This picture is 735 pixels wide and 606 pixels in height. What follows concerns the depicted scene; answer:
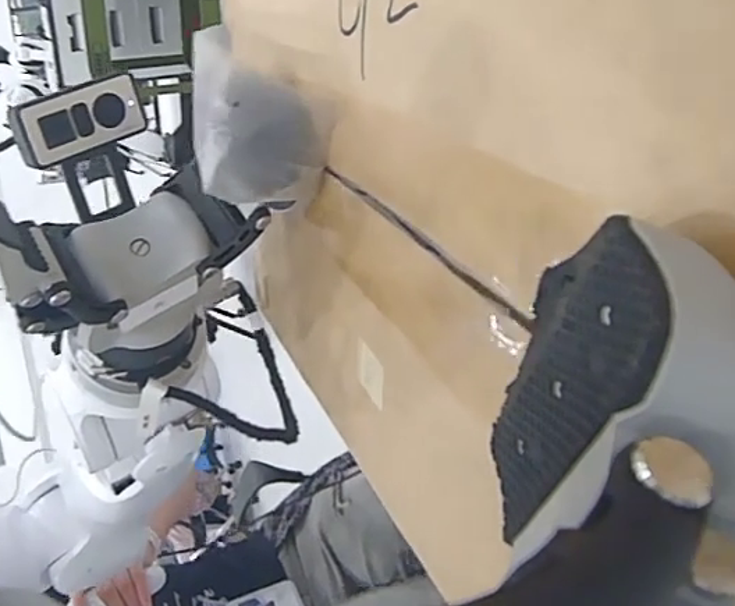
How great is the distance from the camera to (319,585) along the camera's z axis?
3.331 feet

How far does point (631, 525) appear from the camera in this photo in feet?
0.251

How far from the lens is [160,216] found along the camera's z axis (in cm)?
27.5

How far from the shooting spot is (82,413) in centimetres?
35.4

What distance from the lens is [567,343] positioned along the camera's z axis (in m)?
0.097

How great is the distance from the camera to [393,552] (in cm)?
99.3

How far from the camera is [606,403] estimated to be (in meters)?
0.088

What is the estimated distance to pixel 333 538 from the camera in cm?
102.0

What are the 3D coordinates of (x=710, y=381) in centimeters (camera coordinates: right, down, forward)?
(3.9, 0.9, 8.6)

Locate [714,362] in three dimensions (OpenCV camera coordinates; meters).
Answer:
(0.040, 0.007, 0.086)

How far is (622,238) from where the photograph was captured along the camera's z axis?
0.317 feet

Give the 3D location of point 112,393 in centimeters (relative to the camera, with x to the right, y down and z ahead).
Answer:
(-13.0, 4.7, 32.6)
